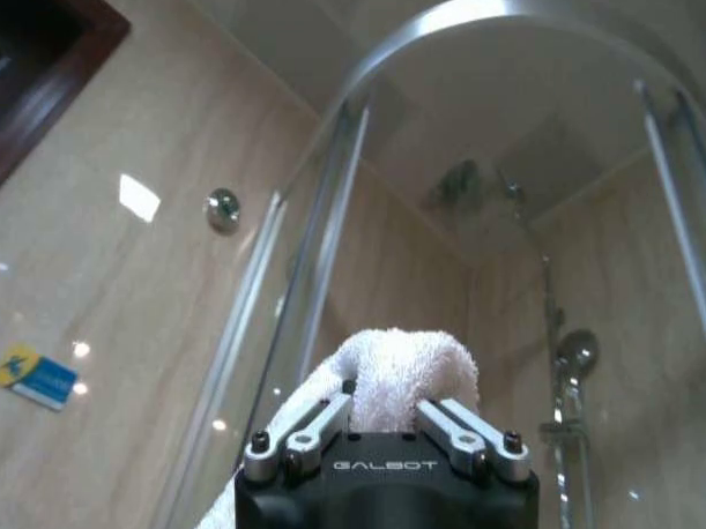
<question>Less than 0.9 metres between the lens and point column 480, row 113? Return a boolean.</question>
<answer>false</answer>
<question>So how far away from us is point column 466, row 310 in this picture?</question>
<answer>Close to 150.1 centimetres.</answer>
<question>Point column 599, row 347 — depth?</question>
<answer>Looks like 101.6 centimetres.</answer>
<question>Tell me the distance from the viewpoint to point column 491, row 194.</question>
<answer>Approximately 135.7 centimetres.</answer>
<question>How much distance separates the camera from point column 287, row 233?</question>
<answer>Approximately 106.4 centimetres.</answer>
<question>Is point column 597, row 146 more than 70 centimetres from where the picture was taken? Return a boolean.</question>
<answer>true</answer>
